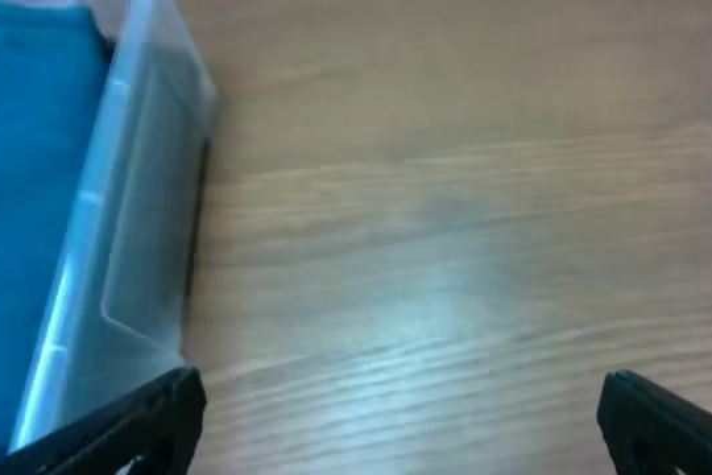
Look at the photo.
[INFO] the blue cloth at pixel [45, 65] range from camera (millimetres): 296
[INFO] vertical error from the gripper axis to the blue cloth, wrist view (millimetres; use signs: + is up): 57
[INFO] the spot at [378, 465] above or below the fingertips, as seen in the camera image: below
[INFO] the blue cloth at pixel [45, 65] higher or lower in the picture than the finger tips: higher
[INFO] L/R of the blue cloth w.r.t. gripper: left
